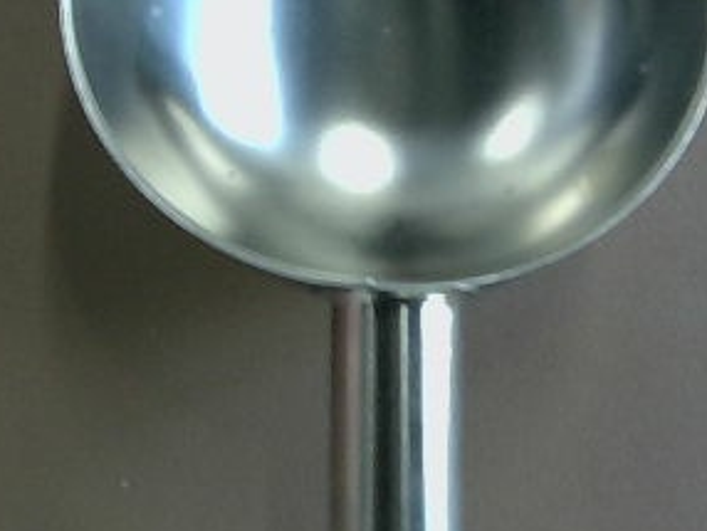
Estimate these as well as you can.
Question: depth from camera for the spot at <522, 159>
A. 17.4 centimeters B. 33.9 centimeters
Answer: A

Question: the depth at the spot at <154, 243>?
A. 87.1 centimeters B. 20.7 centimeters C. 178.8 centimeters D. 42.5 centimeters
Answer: B

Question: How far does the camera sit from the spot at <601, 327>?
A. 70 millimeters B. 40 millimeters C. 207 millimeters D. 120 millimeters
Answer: C

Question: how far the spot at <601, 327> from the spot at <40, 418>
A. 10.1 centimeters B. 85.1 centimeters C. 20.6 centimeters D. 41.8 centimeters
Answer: A

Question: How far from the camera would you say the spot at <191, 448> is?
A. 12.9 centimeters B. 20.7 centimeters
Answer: B

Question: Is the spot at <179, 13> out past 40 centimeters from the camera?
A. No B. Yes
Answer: A

